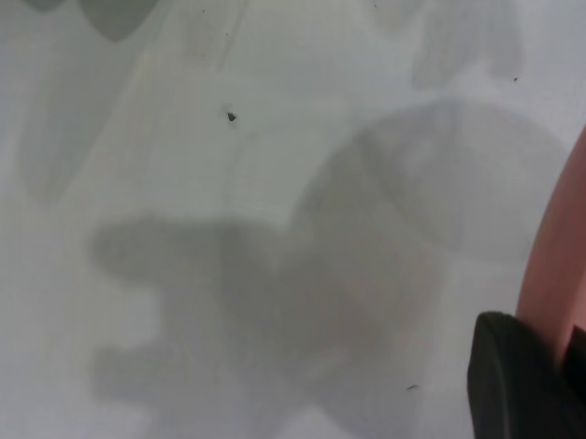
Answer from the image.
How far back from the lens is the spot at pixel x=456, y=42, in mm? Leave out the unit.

348

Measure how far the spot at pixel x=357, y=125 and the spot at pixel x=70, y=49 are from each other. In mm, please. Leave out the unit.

159

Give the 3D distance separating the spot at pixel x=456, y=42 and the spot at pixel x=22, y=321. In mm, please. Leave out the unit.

288

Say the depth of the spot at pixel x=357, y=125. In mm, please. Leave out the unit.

332

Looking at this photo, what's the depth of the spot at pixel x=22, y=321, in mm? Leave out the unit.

290

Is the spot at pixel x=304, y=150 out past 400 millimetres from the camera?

no

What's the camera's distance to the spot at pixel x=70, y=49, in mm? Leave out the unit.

303

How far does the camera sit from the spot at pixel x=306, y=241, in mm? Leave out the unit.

322

